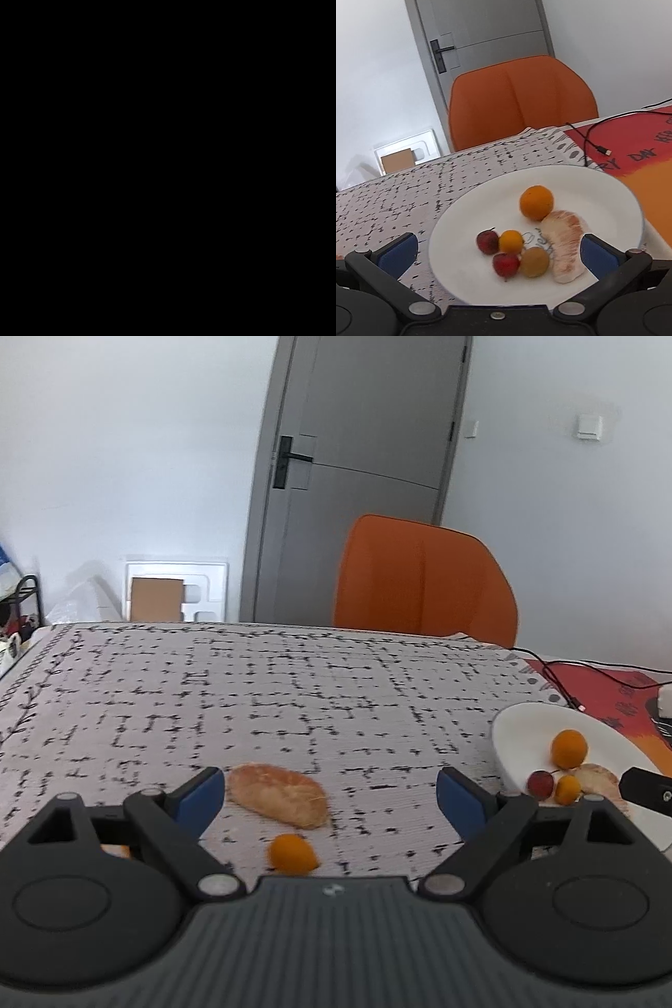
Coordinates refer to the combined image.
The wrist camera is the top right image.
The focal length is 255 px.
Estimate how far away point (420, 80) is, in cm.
156.2
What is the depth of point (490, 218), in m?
0.290
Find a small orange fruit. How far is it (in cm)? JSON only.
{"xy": [511, 241], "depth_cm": 23.3}
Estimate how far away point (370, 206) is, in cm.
41.8
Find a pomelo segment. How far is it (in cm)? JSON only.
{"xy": [565, 249], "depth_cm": 21.1}
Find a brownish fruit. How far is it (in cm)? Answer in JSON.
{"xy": [535, 262], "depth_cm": 20.6}
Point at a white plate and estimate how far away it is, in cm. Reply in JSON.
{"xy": [610, 188], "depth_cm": 24.9}
